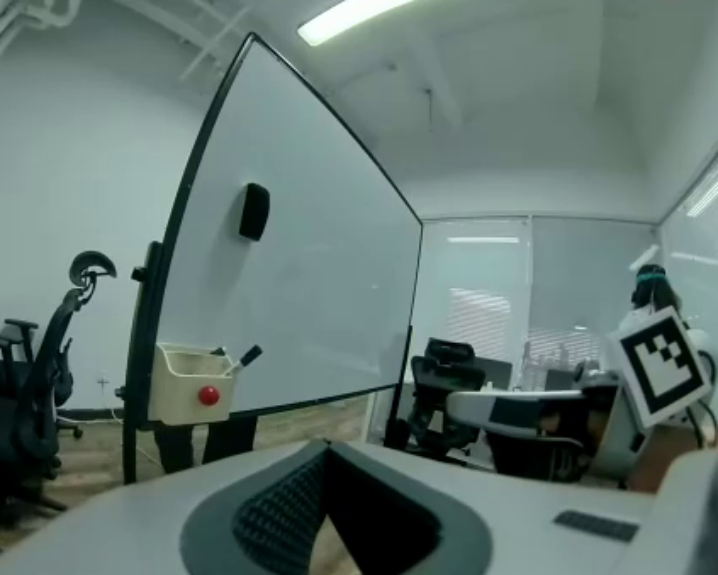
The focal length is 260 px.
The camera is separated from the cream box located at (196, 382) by 0.313 m.
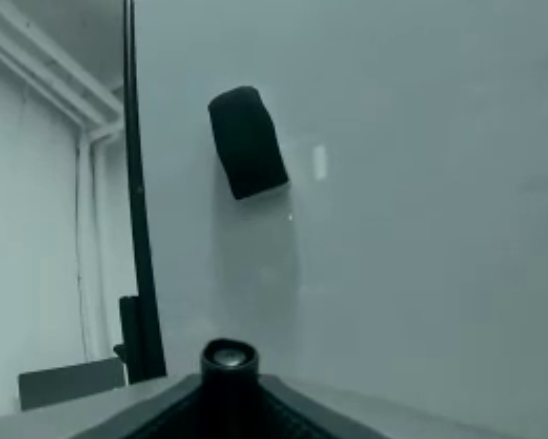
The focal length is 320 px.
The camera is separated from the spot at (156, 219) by 0.316 m.
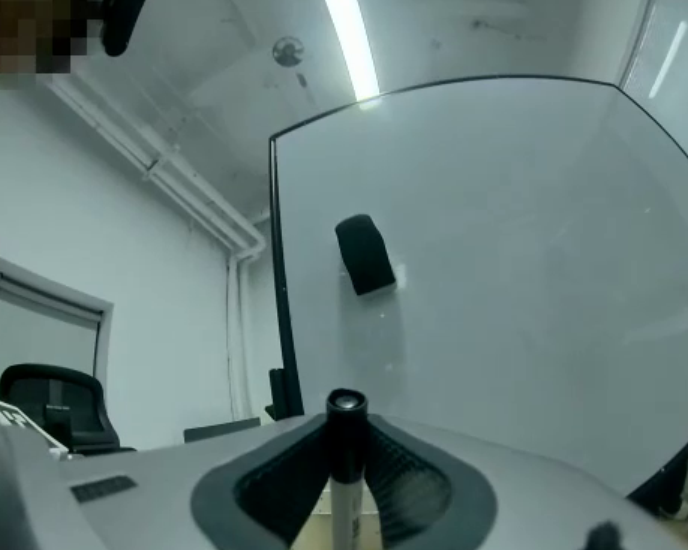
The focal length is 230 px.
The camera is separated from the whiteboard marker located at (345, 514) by 0.087 m.
